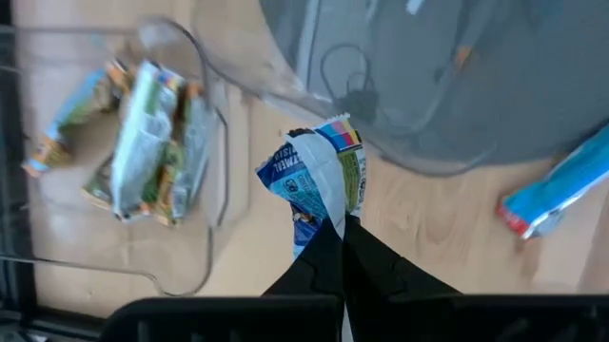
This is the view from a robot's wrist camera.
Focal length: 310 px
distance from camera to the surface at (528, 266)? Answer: 268 mm
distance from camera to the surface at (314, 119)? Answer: 271 mm
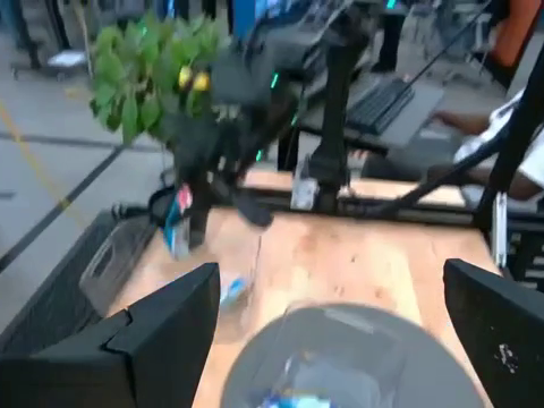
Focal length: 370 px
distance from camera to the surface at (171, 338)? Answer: 75 mm
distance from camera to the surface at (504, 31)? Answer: 4205 mm
